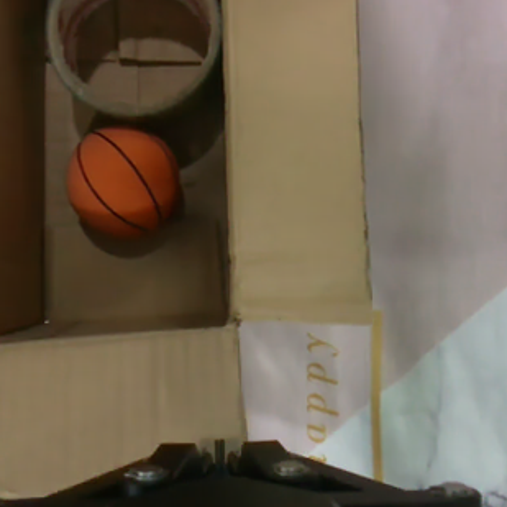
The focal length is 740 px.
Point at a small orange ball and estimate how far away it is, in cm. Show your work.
Location: (123, 174)
Edge pixels: (68, 182), (179, 182)
Apparent span = 179 - 68 = 111 px
Actual span ~ 5.7 cm
Depth = focal length * actual span / apparent span = 740 * 5.7 / 111 = 38.0 cm
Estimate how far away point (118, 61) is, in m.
0.429
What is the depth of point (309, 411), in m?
0.427
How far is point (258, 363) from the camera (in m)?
0.428
